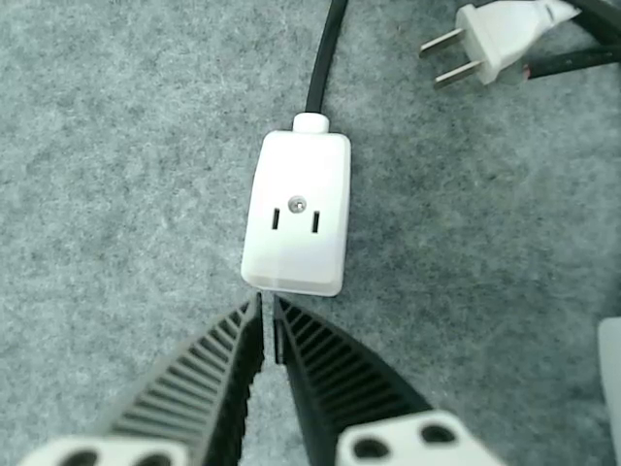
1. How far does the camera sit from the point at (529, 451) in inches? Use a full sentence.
The distance from the camera to the point at (529, 451) is 5.4 inches.
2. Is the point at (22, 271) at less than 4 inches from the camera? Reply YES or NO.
NO
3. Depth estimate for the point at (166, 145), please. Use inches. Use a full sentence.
From the look of it, the point at (166, 145) is 6.3 inches from the camera.
